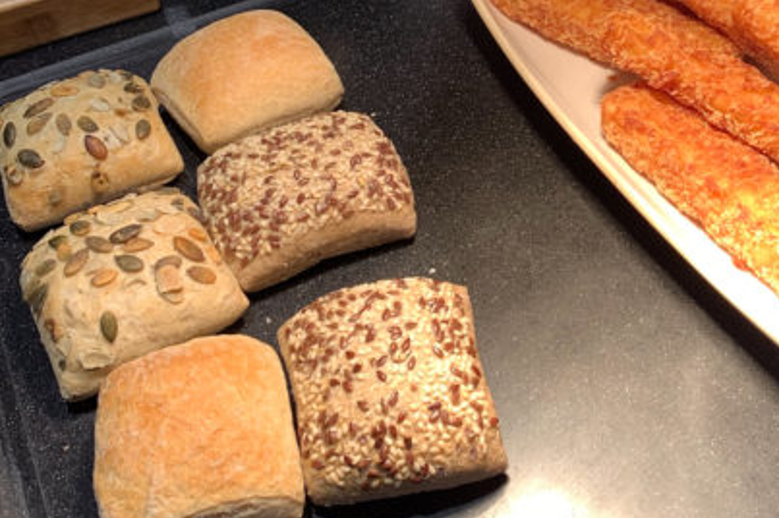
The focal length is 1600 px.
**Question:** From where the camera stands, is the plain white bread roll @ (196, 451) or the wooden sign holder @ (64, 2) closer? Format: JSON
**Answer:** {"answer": "plain white bread roll"}

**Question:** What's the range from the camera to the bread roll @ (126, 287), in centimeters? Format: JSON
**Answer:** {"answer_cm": 55.6}

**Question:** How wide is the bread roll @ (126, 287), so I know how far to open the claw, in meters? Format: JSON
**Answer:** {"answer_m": 0.068}

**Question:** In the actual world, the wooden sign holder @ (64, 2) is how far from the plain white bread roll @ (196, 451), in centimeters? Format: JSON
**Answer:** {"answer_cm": 23.9}

